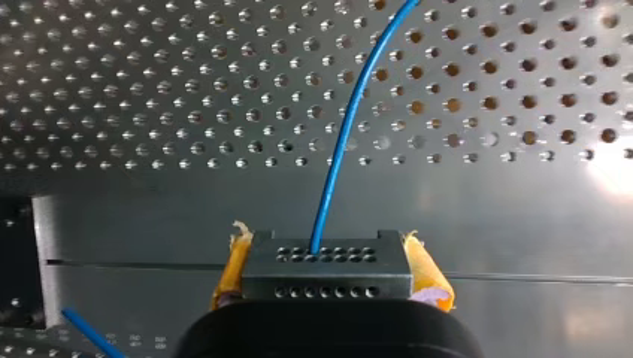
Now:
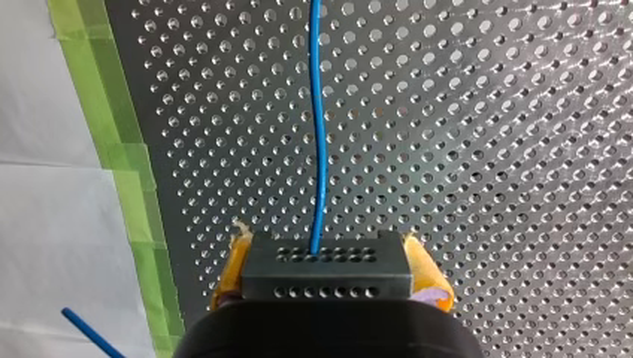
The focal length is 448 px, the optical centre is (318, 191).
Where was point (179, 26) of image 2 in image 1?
out of view
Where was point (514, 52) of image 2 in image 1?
out of view
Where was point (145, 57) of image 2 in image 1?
out of view
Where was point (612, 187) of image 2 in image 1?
out of view
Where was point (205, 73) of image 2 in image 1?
out of view
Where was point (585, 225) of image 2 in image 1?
out of view
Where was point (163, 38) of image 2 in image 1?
out of view
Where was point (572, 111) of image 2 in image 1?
out of view
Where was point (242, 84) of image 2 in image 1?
out of view
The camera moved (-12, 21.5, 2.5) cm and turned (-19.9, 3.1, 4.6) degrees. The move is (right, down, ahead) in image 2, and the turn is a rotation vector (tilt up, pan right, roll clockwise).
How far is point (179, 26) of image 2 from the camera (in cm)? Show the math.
In image 1: out of view, so can't triangulate
Estimated depth ≈ 36.0 cm
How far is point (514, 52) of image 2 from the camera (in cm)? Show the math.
In image 1: out of view, so can't triangulate
Estimated depth ≈ 33.6 cm
